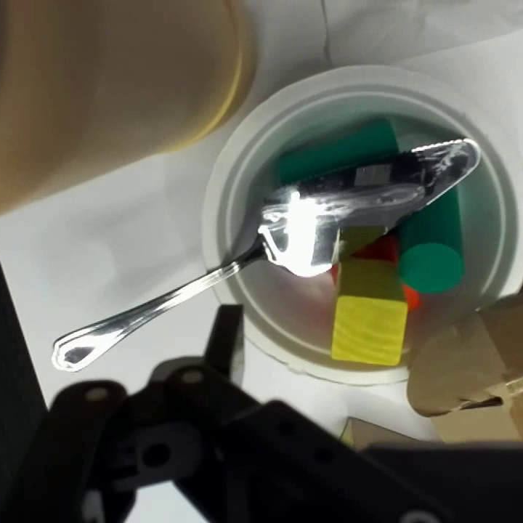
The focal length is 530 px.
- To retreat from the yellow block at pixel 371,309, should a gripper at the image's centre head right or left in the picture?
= left
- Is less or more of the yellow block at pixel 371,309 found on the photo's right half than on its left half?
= more
